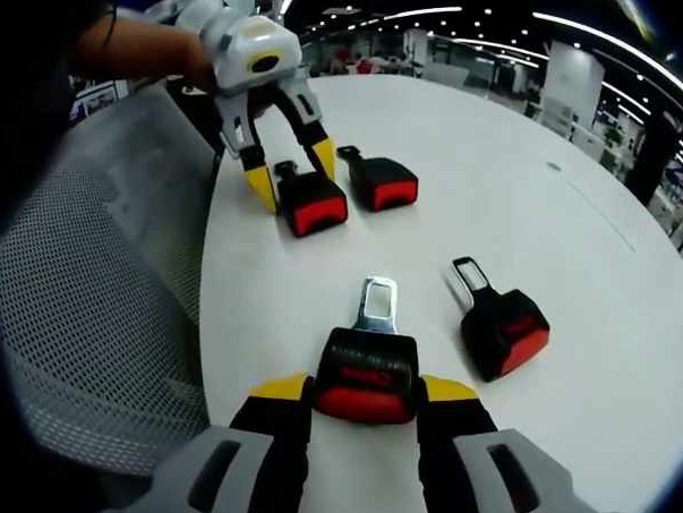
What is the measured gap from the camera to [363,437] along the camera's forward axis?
106 millimetres

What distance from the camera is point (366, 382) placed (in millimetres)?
102

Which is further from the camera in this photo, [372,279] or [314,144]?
[314,144]

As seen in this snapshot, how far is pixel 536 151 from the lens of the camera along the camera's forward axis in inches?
15.83

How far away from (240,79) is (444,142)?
353 millimetres

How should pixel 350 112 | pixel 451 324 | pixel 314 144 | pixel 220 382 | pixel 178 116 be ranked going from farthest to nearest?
pixel 350 112 > pixel 178 116 > pixel 314 144 > pixel 451 324 > pixel 220 382

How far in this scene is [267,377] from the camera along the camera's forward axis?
13.2 cm

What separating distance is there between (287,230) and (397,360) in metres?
0.16

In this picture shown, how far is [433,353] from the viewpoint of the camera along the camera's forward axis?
13.7 centimetres

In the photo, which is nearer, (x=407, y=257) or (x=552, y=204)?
(x=407, y=257)

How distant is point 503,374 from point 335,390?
4.05 inches

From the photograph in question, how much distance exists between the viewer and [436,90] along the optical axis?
2.936 ft

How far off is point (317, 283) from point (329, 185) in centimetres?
9.3

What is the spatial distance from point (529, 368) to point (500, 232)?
0.469 feet

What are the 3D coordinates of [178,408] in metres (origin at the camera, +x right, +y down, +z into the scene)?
(-0.110, 0.099, 0.108)

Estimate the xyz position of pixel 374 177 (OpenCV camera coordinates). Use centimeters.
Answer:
(3.1, -7.7, 22.2)

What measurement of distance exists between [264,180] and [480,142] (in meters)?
0.42

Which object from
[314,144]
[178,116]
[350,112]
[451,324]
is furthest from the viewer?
[350,112]

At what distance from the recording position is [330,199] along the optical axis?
7.71 inches

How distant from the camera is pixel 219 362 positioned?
0.450 ft

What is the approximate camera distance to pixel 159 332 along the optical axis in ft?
0.46

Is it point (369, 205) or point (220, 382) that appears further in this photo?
point (369, 205)

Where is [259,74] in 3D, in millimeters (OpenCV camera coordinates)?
(-75, -163, 160)
